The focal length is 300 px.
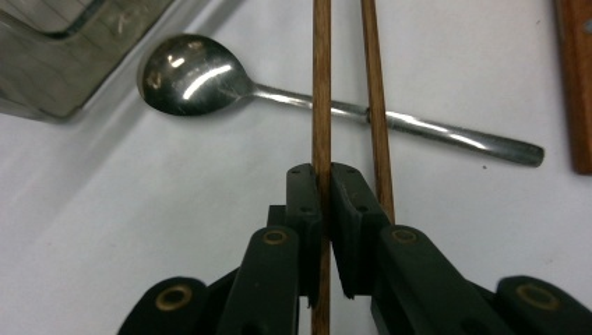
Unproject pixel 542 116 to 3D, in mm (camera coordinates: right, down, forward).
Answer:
(112, -23, 136)

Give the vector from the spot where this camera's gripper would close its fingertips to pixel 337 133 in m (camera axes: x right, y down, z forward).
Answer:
(0.009, -0.023, 0.023)

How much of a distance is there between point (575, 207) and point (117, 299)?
20.8cm

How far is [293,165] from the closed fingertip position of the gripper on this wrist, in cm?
2.6

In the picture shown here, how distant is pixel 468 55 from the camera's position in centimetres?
13.7

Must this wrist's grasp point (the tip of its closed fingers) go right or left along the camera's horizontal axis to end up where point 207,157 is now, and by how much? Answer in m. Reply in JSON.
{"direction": "left", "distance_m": 0.049}

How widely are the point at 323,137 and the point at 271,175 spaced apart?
0.052m

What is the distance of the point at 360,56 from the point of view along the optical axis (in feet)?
0.451

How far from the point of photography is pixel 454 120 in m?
0.136

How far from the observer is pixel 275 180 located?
13.5 centimetres

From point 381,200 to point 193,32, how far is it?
0.113 metres

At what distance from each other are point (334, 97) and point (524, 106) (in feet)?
0.284

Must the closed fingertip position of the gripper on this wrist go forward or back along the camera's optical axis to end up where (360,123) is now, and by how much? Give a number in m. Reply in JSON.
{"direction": "forward", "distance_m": 0.023}

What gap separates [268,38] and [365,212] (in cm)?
10.0

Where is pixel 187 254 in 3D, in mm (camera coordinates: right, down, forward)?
(-48, 39, 134)

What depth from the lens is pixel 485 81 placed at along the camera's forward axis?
13.7 cm

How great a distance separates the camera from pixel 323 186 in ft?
0.302

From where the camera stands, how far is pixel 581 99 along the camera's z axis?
0.418 ft

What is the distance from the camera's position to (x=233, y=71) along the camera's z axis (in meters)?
0.134

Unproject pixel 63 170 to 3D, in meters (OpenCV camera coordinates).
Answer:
(-0.105, 0.001, 0.135)

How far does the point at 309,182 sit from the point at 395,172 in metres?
0.062

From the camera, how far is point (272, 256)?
0.062m
